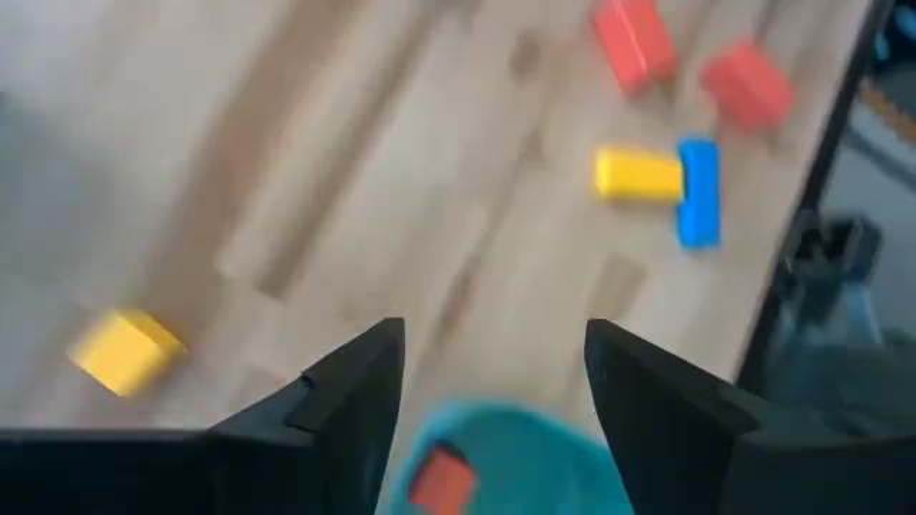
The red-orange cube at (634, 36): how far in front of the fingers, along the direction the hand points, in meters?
0.25 m
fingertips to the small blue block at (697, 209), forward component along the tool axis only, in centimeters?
23 cm
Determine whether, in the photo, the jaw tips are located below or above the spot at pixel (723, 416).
above
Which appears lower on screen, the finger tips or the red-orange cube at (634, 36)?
the finger tips
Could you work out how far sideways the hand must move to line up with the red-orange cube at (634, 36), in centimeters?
right 11 cm
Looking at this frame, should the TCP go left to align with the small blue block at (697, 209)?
no
